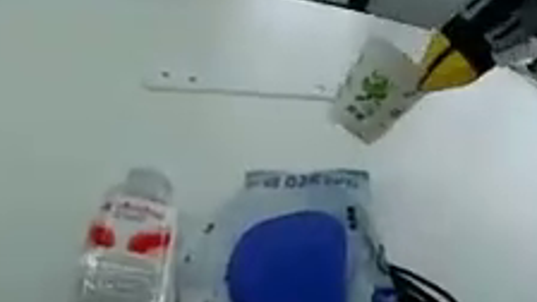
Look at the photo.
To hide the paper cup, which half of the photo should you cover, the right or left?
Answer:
right
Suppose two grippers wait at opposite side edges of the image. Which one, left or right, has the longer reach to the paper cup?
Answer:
left
